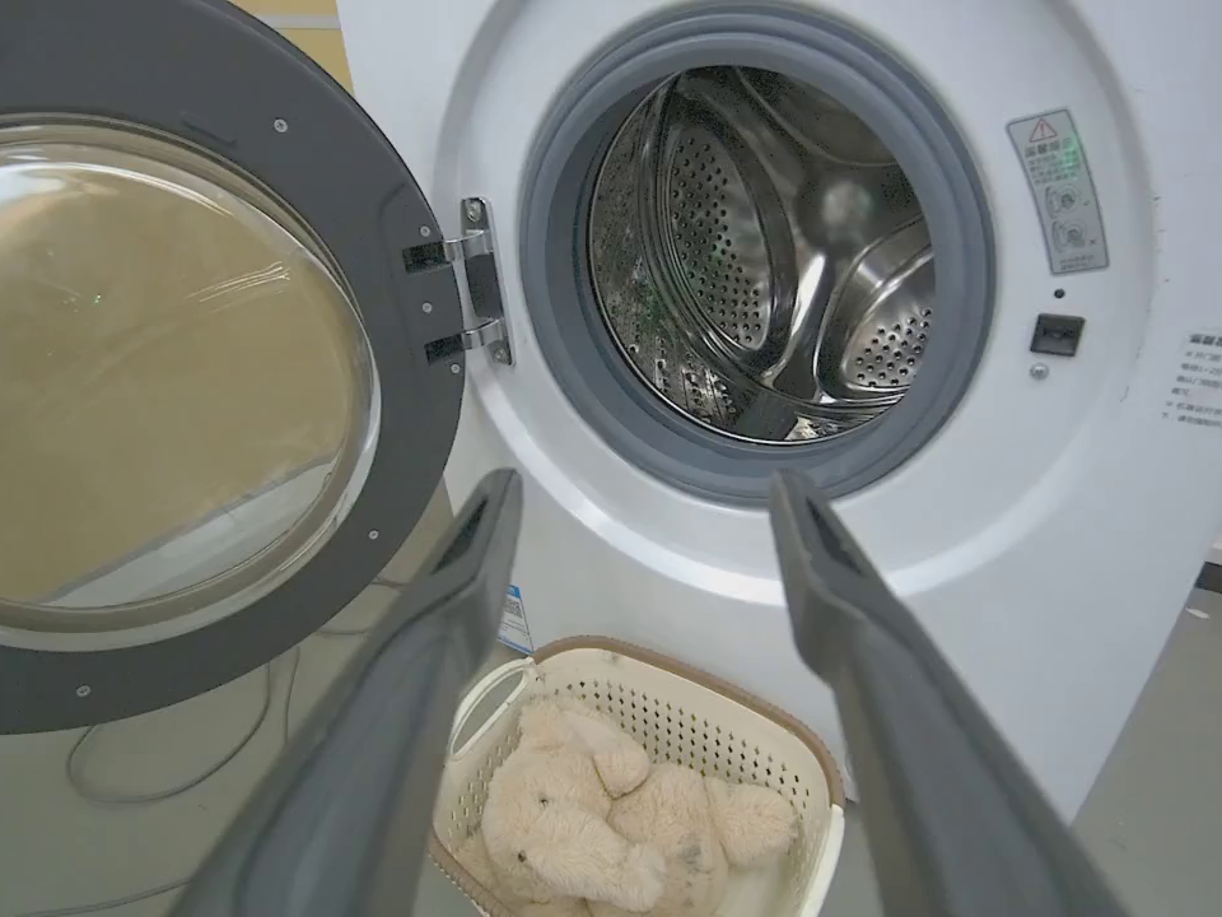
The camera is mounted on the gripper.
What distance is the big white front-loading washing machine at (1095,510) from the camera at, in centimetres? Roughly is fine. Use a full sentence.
In camera coordinates, the big white front-loading washing machine at (1095,510) has a depth of 35cm.

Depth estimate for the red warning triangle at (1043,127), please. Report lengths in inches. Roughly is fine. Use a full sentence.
From where the picture was taken, the red warning triangle at (1043,127) is about 12in away.

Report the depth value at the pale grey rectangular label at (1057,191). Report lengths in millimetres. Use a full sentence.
The pale grey rectangular label at (1057,191) is at a depth of 309mm.

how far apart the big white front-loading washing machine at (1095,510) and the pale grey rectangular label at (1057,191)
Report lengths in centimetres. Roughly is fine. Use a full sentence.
The distance from the big white front-loading washing machine at (1095,510) to the pale grey rectangular label at (1057,191) is 18cm.

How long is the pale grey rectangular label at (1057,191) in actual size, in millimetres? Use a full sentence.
The maximum extent of the pale grey rectangular label at (1057,191) is roughly 82mm.

